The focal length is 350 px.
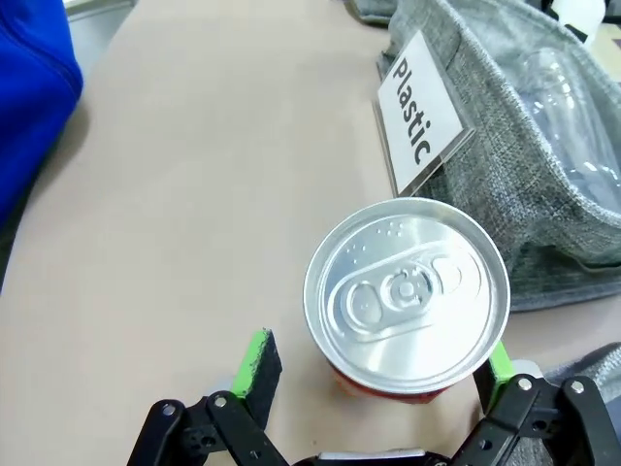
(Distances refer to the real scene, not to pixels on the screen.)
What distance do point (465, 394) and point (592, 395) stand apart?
0.387 feet

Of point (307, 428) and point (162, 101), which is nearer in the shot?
point (307, 428)

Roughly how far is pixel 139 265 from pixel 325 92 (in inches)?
8.38

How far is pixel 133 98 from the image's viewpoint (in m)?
0.285

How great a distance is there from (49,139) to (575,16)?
836mm

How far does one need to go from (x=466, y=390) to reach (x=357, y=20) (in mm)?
412

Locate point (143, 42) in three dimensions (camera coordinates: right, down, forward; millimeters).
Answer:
(-199, -232, 338)

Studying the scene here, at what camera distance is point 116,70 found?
12.18 inches

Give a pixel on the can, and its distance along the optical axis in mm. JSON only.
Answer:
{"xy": [408, 292], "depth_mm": 82}

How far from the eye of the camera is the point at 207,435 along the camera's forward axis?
3.55 inches

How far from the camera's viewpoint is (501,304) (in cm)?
7.6

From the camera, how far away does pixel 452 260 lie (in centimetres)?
8.5

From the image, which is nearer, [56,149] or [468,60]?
[468,60]

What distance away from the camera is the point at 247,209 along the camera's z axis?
0.758 ft

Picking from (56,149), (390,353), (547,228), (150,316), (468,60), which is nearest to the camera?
(390,353)

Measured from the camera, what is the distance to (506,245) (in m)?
0.156

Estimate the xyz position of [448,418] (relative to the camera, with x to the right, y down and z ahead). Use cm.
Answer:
(7.8, 10.3, 17.2)

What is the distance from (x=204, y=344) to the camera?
0.186 meters
